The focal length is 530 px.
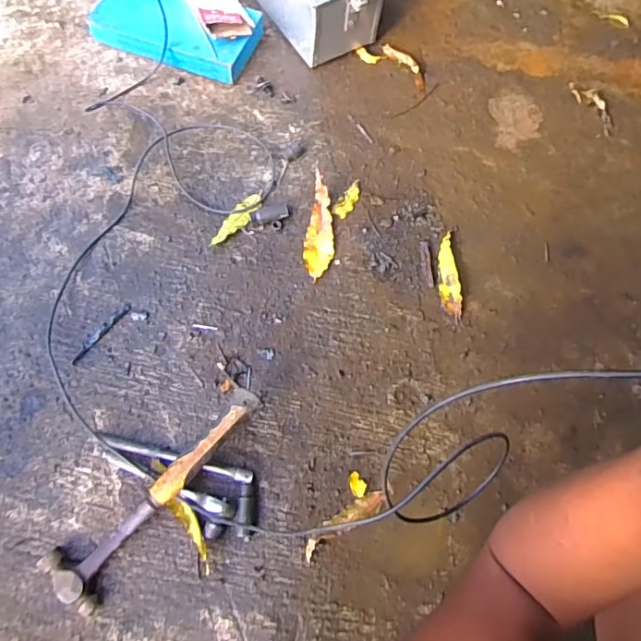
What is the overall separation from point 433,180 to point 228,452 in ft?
1.914

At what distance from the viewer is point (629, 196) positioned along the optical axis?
3.168ft

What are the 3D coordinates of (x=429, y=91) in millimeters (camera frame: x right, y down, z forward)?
(211, -445, 1037)

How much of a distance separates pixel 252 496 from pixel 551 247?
641mm

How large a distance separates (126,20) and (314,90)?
1.256 feet

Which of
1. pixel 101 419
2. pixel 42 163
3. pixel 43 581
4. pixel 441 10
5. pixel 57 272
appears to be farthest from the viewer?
pixel 441 10

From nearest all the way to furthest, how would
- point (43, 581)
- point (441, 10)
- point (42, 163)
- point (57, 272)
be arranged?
point (43, 581) < point (57, 272) < point (42, 163) < point (441, 10)

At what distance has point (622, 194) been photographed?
969 mm

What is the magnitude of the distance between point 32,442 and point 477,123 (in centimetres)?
92.6

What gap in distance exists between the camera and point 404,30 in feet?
3.570

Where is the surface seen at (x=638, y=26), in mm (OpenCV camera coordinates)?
(685, -633, 1147)

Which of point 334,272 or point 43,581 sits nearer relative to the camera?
point 43,581

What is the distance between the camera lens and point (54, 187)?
3.004 feet

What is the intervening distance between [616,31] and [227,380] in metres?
1.103

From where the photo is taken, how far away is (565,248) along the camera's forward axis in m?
0.918

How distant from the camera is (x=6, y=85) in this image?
1044mm

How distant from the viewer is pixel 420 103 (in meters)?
1.026

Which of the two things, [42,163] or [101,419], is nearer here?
[101,419]

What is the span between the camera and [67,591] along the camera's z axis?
64.2 centimetres

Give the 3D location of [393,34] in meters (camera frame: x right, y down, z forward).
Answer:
(0.146, -0.578, 1.077)

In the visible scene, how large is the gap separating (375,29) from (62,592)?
1063 millimetres

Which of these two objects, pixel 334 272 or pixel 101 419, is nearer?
pixel 101 419

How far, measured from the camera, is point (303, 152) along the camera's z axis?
3.111 feet
